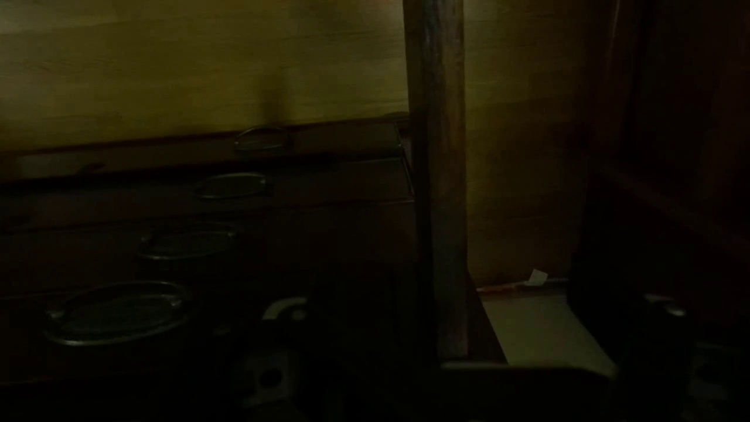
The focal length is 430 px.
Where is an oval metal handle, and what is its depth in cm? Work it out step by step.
Pixel: (120, 312)
Opposite edges: (46, 323), (190, 303)
Size in pixels = √((190 − 46)² + (323 − 303)²) = 145 px
Actual size ≈ 10.3 cm
Distance from the camera = focal length × actual size ÷ size in pixels = 430 × 10.3 ÷ 145 = 30.5 cm
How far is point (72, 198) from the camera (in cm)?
56.7
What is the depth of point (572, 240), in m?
1.12
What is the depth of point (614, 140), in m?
0.92
